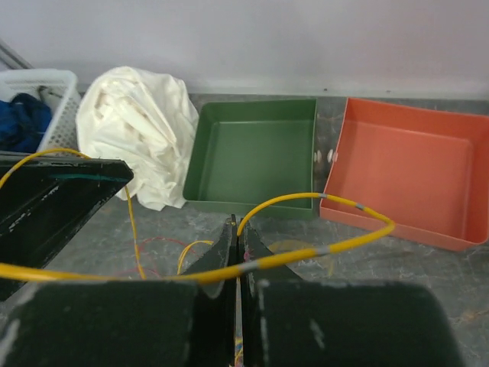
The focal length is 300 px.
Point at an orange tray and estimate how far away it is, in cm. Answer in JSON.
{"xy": [411, 164], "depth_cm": 45.6}
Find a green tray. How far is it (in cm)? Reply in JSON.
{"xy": [254, 151], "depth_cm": 52.6}
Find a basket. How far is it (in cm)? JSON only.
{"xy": [62, 99], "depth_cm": 53.2}
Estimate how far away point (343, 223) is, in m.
0.444
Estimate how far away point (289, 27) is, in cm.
45.4
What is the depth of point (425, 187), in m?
0.438
